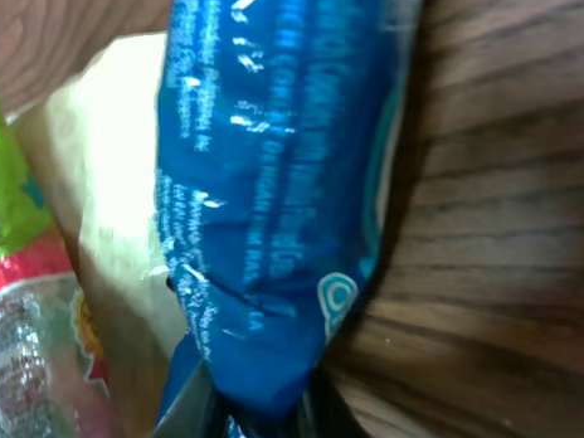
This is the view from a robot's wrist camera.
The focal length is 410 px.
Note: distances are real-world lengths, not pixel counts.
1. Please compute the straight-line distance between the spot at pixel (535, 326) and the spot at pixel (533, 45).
4.8 centimeters
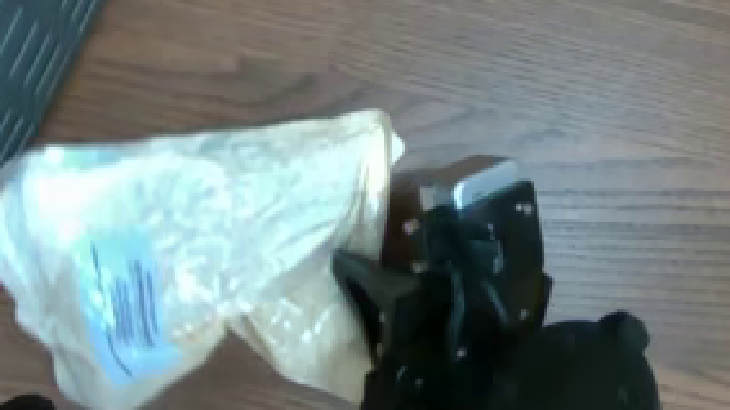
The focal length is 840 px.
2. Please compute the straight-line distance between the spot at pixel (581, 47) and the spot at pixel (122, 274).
27.8 centimeters
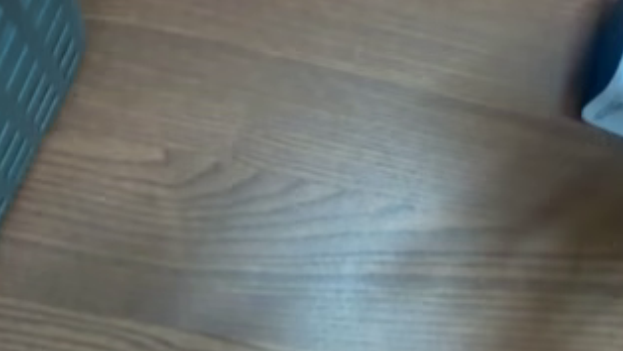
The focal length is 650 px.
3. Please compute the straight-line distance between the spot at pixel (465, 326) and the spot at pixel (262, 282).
15.5 centimeters
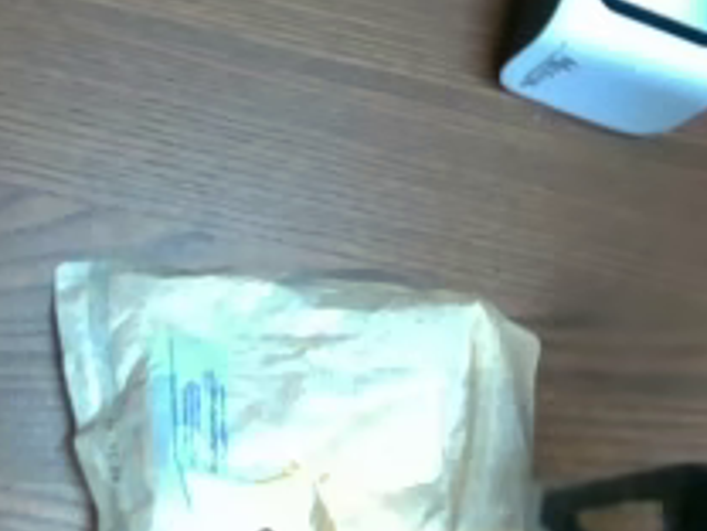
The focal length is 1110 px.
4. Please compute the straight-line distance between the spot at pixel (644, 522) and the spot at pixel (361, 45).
24.7 centimeters
